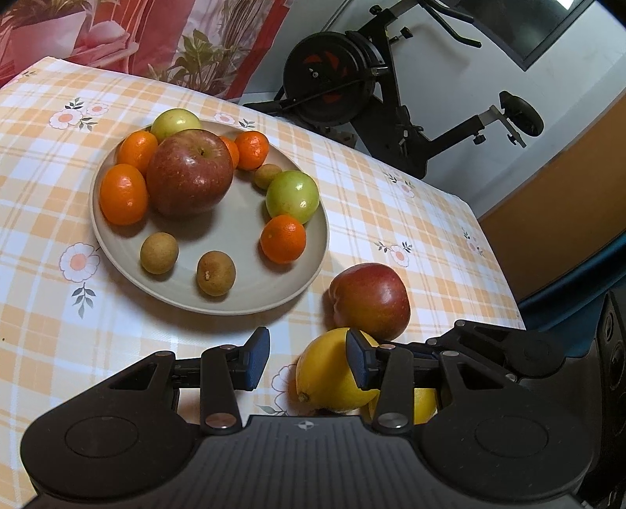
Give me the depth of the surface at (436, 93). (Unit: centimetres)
113.1

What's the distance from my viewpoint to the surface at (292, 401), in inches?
7.3

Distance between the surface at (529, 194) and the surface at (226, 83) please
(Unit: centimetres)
98.1

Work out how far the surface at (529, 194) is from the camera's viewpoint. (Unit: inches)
26.0

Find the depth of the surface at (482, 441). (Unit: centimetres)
4.6

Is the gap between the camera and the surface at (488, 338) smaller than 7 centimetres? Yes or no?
no

